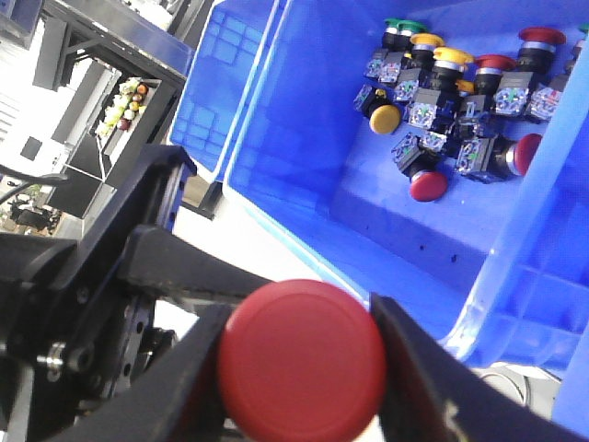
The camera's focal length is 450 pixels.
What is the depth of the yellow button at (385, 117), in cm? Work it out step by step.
Physical size: about 3.5 cm
Opposite edges: (385, 105), (385, 133)
Apparent size = 133 - 105 = 28 px
Depth = focal length * physical size / apparent size = 450 * 3.5 / 28 = 56.2 cm
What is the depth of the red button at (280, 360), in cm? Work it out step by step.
Physical size: about 3.4 cm
Opposite edges: (218, 360), (385, 360)
Apparent size = 385 - 218 = 167 px
Depth = focal length * physical size / apparent size = 450 * 3.4 / 167 = 9.2 cm
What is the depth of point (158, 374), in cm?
8.1
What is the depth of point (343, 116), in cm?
62.5
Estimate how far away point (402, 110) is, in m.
0.566
